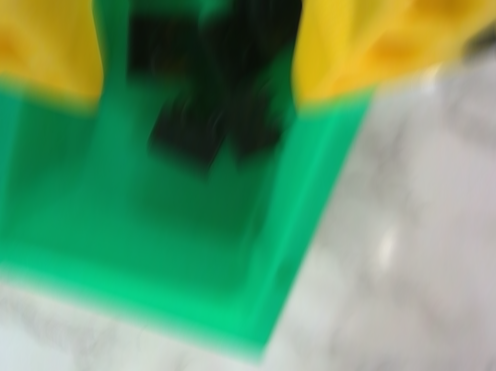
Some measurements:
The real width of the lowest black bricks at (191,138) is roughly 3.1 centimeters.
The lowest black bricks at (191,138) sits 16.5 centimeters from the camera.
